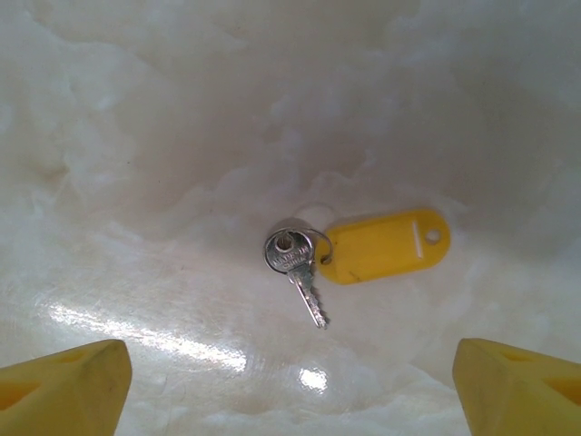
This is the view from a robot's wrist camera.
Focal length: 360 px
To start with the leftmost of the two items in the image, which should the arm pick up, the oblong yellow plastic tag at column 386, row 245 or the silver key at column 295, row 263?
the silver key
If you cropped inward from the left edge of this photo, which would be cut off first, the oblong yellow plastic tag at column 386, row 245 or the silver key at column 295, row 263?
the silver key
